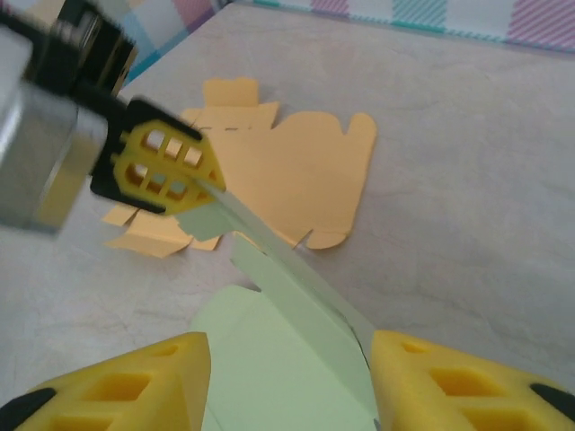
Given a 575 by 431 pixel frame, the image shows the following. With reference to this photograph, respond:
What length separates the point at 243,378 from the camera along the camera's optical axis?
1.024ft

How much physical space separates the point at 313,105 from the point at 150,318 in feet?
1.122

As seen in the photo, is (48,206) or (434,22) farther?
(434,22)

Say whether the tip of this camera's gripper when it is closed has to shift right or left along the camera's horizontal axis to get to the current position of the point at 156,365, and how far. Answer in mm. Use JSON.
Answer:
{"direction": "left", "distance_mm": 28}

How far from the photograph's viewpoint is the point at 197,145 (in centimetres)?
18.5

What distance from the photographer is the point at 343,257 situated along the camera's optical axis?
0.351m

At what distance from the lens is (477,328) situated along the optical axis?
0.927 ft

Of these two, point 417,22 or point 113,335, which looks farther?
point 417,22

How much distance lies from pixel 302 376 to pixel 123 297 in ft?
0.737

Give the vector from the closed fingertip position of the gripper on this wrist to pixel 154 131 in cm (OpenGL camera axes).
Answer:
(-6.4, 7.6, -7.8)

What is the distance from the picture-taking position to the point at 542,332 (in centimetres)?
26.9

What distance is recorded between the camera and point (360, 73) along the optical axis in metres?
0.503

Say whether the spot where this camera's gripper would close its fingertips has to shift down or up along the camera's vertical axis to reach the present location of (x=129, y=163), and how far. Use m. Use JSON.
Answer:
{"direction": "up", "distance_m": 0.060}

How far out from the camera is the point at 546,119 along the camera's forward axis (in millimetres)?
373

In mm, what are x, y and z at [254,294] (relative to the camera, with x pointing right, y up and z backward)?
(-29, -79, -355)

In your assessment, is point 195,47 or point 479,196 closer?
point 479,196

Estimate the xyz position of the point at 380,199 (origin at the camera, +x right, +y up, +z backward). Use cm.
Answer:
(10.4, 1.8, -37.6)

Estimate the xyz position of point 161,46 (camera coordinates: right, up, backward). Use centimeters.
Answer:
(-26.5, 37.1, -76.2)

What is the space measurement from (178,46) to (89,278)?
0.508 meters

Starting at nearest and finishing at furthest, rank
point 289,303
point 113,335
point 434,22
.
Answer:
point 289,303 < point 113,335 < point 434,22

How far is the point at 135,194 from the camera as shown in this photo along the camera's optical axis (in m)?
0.175

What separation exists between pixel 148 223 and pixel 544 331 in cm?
42.1

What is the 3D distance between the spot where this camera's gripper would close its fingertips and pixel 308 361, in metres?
0.231

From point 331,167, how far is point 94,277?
12.45 inches

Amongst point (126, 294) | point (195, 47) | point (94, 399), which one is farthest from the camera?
point (195, 47)

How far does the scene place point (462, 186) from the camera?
14.09 inches

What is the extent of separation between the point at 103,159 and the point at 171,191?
0.039 meters
